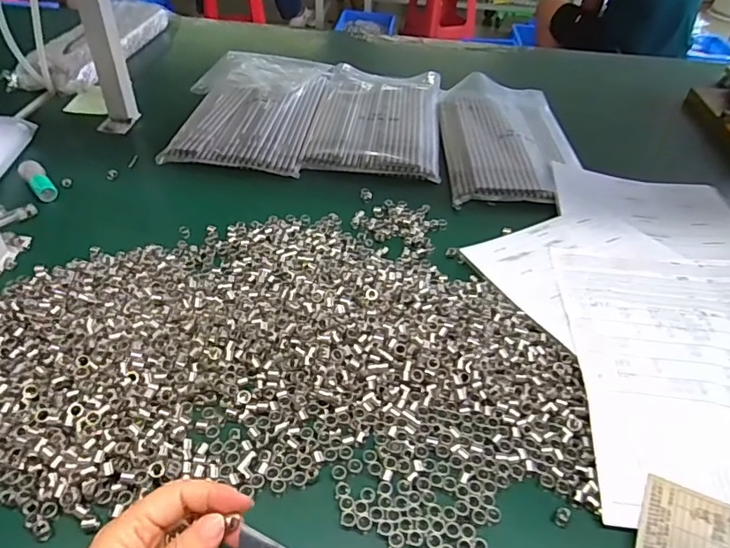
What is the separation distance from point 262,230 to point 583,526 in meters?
0.410

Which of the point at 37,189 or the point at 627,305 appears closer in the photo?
the point at 627,305

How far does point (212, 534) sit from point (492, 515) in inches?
7.29

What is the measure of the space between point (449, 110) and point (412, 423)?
56.6 cm

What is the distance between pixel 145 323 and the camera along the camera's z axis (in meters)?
0.443

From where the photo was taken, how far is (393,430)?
0.400 m

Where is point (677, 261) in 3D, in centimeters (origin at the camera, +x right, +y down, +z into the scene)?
(33.2, -1.4, 55.5)

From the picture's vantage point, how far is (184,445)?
0.381m

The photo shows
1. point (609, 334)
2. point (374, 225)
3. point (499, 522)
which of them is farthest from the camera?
point (374, 225)

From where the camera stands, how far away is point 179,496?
0.290m

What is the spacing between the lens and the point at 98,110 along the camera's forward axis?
795 mm

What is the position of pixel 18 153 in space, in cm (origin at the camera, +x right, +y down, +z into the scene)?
(-44.3, -15.4, 66.8)

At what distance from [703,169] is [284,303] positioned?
0.756m

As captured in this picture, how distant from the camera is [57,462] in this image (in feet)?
1.183

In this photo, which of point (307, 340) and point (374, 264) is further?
point (374, 264)

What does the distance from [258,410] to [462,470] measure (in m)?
0.160

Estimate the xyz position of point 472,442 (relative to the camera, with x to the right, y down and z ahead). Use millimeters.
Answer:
(82, 127, 396)

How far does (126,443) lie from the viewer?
37.4 centimetres

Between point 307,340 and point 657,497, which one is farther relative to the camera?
point 307,340

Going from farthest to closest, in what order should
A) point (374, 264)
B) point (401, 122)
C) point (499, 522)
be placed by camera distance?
point (401, 122) > point (374, 264) > point (499, 522)

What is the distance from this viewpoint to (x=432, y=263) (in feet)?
1.818

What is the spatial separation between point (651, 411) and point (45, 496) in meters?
0.443

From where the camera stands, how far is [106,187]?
25.39 inches
